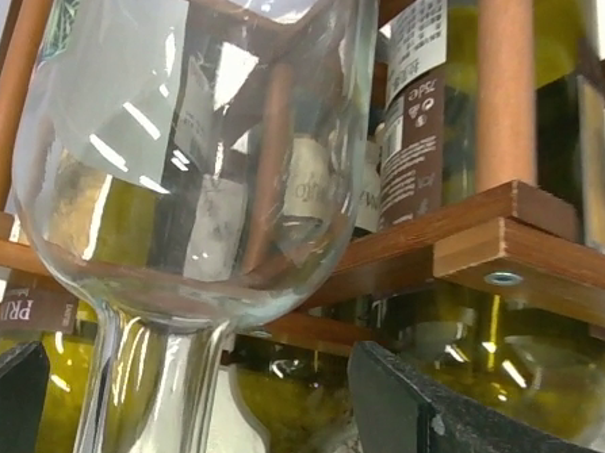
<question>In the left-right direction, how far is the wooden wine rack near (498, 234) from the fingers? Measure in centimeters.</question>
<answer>right: 6.2</answer>
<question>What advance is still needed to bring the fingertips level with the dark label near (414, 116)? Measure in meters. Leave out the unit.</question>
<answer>0.088</answer>
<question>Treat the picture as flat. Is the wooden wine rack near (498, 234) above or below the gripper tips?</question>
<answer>above</answer>
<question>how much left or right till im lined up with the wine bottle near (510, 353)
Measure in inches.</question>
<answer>right: 3.5</answer>
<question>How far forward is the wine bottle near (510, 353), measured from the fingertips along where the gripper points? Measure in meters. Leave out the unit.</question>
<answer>0.011</answer>
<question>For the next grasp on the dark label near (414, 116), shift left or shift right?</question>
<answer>right</answer>
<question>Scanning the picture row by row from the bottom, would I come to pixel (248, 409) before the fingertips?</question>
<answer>yes</answer>
